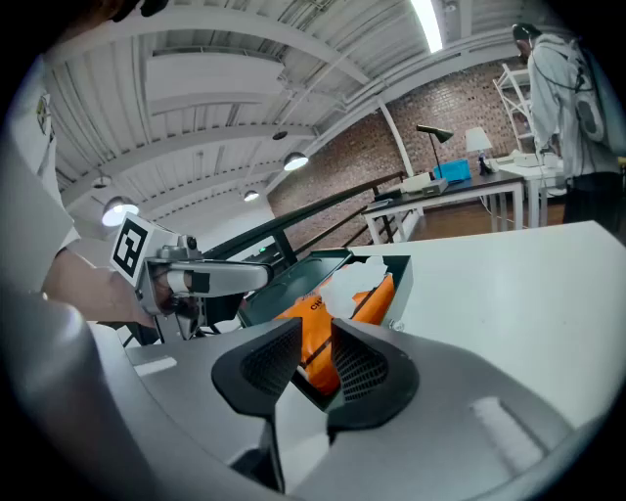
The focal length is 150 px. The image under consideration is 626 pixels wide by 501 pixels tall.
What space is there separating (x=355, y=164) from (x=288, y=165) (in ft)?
5.18

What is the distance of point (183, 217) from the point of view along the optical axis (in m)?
3.83

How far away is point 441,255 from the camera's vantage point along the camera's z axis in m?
0.27

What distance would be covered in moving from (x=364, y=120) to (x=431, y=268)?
3.64m

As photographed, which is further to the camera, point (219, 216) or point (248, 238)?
point (219, 216)

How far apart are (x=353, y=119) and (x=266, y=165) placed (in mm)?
3016

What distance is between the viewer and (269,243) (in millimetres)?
5933

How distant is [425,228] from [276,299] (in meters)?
2.63

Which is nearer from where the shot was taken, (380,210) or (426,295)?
(426,295)

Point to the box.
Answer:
[378, 293]

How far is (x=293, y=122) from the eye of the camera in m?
2.85

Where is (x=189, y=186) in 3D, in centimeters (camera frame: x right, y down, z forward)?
(-325.7, -161.7, 296.5)

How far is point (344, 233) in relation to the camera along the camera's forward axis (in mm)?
4148

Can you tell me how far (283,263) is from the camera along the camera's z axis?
0.82 metres

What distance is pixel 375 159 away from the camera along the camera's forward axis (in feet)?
9.04

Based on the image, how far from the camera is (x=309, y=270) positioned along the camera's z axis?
313 mm

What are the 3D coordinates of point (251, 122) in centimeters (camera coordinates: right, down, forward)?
(-124.6, -248.1, 224.8)

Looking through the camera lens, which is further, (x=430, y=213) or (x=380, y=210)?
(x=430, y=213)
